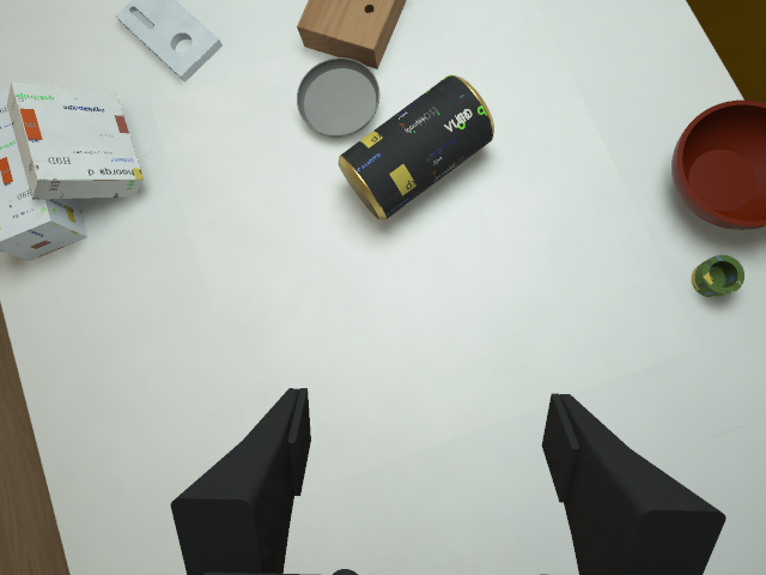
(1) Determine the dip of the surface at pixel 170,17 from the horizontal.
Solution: About 0 degrees.
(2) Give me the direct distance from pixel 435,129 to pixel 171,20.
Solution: About 30 centimetres.
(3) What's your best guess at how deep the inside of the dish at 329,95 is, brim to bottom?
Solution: About 1 centimetre.
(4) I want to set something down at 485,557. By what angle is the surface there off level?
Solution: About 0 degrees.
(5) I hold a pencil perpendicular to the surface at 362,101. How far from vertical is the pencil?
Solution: About 0 degrees.
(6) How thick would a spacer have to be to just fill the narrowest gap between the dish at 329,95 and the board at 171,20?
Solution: About 10 centimetres.
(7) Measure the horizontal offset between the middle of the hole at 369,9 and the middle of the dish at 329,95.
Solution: About 8 centimetres.
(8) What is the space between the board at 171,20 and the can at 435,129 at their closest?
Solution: About 19 centimetres.
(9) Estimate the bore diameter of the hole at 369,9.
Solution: About 1 centimetre.
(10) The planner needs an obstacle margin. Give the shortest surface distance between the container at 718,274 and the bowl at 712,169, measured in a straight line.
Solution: About 2 centimetres.
